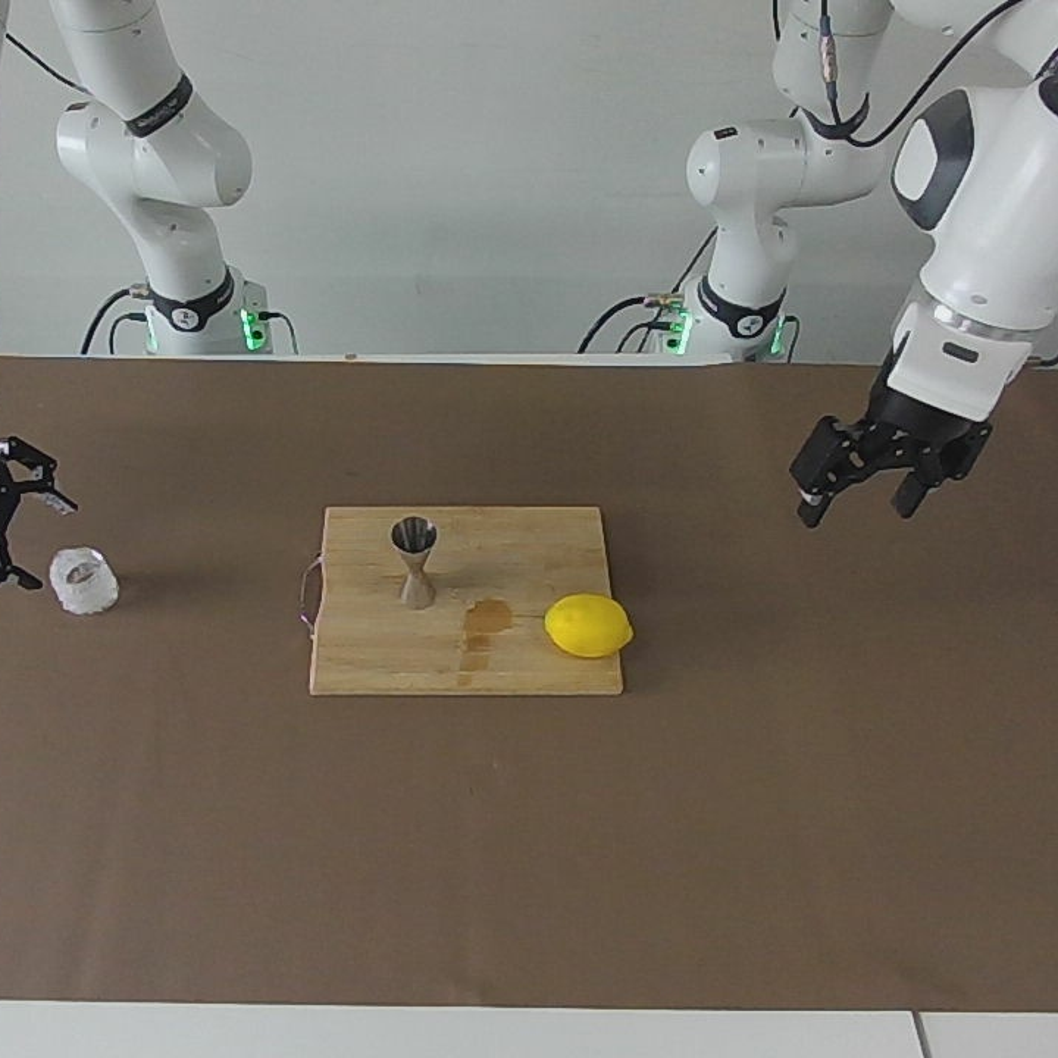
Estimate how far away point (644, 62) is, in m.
1.55
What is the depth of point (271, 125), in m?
1.62
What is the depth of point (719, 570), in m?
1.05
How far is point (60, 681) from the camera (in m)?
0.96
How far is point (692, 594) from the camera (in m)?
1.03
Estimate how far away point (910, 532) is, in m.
1.08
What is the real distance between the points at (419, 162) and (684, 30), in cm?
50.5
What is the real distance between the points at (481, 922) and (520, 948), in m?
0.04
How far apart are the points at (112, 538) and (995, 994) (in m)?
1.00
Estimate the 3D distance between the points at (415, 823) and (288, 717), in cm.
17.3
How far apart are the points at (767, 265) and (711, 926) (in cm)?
84.9
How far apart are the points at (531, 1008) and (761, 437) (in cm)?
74.2
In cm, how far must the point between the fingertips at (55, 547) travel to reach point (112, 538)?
13.2
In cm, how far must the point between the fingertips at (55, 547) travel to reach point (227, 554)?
19.2
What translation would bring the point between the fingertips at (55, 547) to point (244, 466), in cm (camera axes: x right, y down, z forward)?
15.2, -9.8, 20.2
